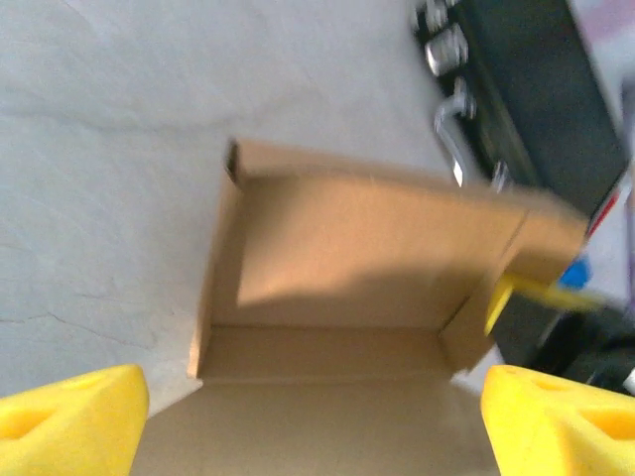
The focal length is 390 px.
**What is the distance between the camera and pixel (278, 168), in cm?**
about 16.2 cm

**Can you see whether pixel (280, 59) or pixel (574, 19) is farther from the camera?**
pixel (574, 19)

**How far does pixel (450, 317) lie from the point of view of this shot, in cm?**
about 30.8 cm

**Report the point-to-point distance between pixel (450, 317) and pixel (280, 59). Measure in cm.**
about 25.0 cm

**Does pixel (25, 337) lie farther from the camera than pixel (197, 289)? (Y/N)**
N

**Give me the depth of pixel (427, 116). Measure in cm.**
about 40.2 cm

